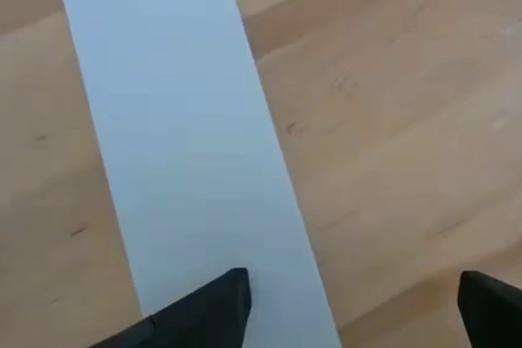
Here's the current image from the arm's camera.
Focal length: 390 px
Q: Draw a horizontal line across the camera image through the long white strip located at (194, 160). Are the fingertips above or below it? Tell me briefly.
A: The fingertips appear below the long white strip located at (194, 160) in the camera image.
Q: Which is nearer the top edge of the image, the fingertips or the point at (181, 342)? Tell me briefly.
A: The fingertips are closer to the top edge than the point at (181, 342).
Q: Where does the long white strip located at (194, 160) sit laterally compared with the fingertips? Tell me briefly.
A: Roughly 4.3 cm left.
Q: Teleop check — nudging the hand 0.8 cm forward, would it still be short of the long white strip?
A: yes
